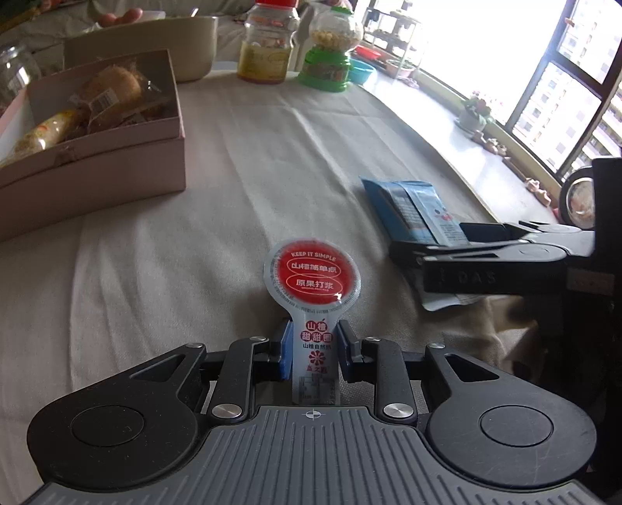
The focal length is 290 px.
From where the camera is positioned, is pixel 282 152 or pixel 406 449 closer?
pixel 406 449

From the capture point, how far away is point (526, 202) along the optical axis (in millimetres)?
1713

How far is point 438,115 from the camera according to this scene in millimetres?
2237

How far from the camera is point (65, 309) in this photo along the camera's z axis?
13.2 cm

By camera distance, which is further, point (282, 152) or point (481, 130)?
point (481, 130)

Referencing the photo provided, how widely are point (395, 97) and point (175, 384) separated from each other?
2.713m

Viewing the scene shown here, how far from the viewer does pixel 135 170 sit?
0.578ft

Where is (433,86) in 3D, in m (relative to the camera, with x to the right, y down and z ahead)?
(1.306, -1.843, 2.570)

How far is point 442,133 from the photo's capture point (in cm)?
196.5

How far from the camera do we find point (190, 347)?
0.093 metres

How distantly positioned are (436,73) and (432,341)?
336.5 centimetres

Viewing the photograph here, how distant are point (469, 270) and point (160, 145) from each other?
0.208 metres

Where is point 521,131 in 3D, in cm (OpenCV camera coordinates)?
(197.7, -119.2, 203.9)

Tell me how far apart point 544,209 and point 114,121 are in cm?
257.0

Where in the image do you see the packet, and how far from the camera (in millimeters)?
(407, 202), 241 millimeters

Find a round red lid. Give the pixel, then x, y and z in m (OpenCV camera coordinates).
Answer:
(311,278), at (-0.001, 0.012, 0.162)

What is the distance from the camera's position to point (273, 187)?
0.242 metres

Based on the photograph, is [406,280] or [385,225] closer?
[406,280]

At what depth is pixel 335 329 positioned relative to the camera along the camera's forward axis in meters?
0.140
